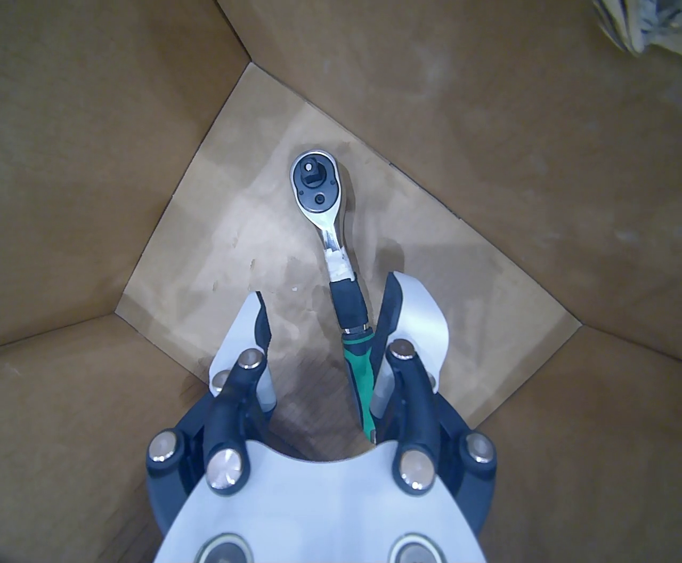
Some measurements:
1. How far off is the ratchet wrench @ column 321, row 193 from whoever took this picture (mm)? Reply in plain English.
Looks like 148mm.
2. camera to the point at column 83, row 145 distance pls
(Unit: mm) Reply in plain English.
That's 116mm.
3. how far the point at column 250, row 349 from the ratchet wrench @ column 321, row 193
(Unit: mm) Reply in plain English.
The distance is about 96mm.
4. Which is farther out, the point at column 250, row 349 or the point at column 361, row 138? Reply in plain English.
It's the point at column 361, row 138.
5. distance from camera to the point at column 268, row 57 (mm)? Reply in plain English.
The depth is 143mm.
